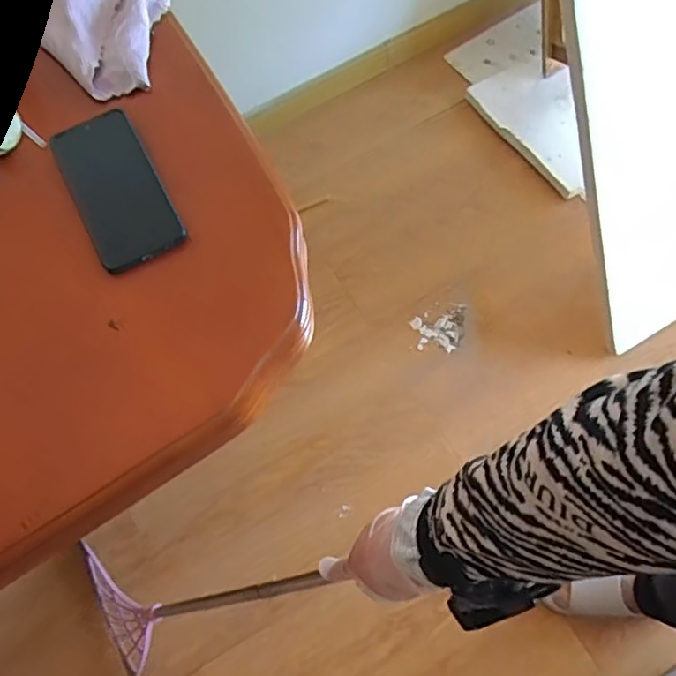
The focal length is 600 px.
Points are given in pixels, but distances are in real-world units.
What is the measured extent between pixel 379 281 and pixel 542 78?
0.649 meters

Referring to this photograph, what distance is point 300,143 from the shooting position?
1433 millimetres

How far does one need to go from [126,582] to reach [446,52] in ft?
4.711

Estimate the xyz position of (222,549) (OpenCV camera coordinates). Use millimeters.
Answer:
(-218, 399, 1142)

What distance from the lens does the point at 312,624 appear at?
107.9 centimetres

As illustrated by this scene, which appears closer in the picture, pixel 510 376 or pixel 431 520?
pixel 431 520

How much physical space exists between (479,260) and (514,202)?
0.551ft

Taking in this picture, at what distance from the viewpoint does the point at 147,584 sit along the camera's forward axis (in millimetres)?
1114

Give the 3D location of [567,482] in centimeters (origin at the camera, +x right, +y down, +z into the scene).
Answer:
(12.6, 7.9, 33.2)

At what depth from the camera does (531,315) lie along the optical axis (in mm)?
1264

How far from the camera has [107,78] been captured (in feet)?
1.978

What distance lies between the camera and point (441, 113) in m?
1.504

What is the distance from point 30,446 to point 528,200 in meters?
1.158

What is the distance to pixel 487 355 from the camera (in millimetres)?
1261

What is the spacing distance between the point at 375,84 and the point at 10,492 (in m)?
1.328

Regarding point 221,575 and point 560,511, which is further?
point 221,575

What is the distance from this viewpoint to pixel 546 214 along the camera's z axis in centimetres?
130.7

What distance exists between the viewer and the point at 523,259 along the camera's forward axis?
1286mm

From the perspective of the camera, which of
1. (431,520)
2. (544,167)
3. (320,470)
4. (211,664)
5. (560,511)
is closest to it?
(560,511)

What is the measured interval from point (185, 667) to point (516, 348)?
0.869 m

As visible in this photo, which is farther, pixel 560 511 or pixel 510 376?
pixel 510 376

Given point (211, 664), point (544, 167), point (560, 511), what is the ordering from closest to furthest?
1. point (560, 511)
2. point (211, 664)
3. point (544, 167)

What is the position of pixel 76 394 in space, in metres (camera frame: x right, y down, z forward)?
(-0.214, 0.046, 0.494)
